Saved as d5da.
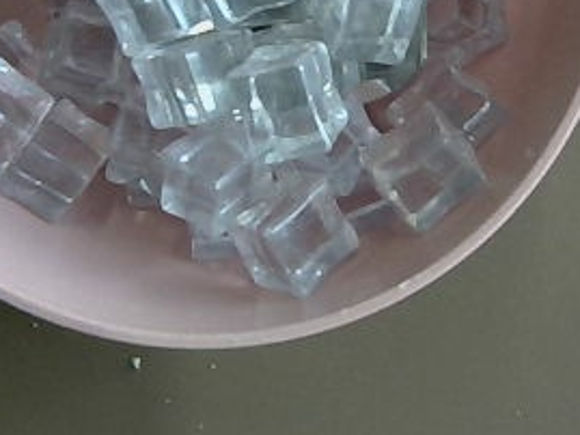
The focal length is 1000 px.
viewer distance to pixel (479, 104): 0.264 m
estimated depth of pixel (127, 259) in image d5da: 0.280 m
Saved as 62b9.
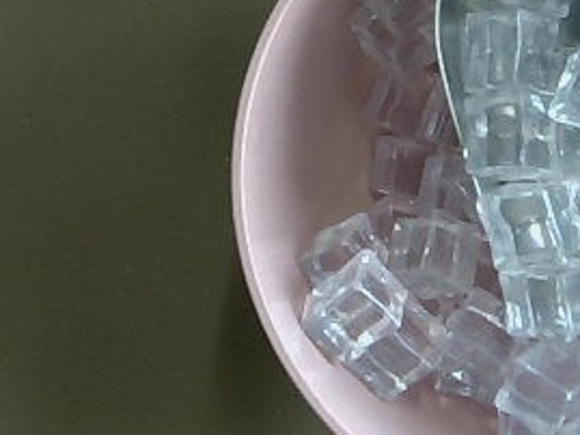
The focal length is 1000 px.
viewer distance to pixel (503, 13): 0.278 m
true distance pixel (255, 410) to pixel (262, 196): 0.111 m
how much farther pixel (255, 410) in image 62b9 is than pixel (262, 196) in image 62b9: 0.082 m
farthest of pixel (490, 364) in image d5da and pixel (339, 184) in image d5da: Pixel (490, 364) in image d5da
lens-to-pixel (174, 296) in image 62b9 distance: 0.371 m
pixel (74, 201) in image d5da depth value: 0.280 m
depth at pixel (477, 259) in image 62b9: 0.309 m
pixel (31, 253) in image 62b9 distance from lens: 0.374 m
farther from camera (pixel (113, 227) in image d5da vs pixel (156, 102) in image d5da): Pixel (113, 227) in image d5da
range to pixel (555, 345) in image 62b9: 0.284 m
